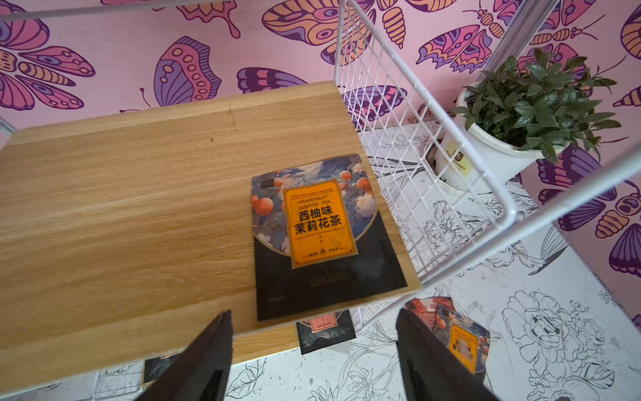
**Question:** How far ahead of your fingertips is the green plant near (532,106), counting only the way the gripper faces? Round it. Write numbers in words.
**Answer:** Ten inches.

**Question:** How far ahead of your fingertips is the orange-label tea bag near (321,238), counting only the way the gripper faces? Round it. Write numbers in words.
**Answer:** Two inches.

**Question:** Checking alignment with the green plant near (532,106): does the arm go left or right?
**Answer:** Right.

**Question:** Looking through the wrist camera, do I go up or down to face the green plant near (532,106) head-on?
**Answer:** Up.

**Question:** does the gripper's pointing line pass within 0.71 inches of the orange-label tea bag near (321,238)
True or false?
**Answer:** True.

